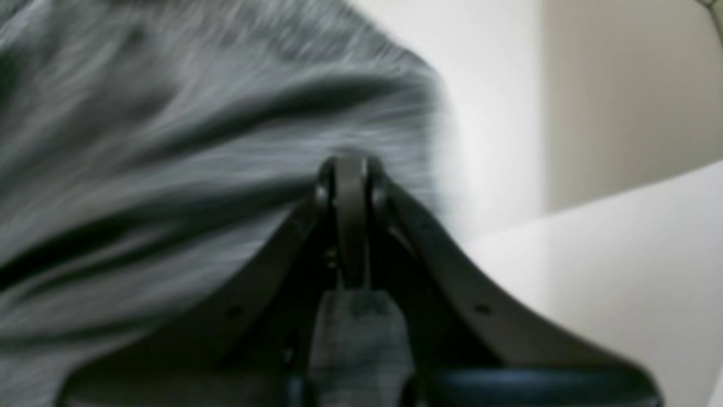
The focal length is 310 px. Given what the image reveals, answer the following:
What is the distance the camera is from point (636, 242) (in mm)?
142

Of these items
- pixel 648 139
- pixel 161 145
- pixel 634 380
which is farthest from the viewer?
pixel 648 139

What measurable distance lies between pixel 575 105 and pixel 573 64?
2.6 cm

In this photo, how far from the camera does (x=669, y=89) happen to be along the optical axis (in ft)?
0.567

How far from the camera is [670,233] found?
0.147 meters

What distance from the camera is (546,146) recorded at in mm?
148

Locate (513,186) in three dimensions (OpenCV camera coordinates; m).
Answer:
(0.068, -0.008, 0.140)

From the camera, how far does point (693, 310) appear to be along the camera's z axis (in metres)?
0.138

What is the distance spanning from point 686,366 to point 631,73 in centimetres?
14.9

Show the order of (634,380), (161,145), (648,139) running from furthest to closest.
1. (648,139)
2. (161,145)
3. (634,380)

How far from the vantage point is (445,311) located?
6.2 cm

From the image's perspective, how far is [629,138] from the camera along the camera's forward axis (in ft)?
0.519

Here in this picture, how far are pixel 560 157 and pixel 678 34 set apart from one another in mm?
137

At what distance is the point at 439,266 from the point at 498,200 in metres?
0.082

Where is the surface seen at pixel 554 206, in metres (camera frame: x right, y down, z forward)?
(0.087, 0.001, 0.140)

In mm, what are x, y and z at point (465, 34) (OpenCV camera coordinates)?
(53, -87, 159)

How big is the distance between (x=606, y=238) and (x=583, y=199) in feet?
0.065

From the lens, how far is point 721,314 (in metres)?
0.140

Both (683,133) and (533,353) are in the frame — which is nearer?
(533,353)

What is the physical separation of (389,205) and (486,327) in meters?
0.046

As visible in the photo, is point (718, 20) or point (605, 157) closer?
point (605, 157)

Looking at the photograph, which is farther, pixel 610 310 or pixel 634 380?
pixel 610 310

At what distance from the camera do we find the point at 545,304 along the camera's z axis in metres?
0.127
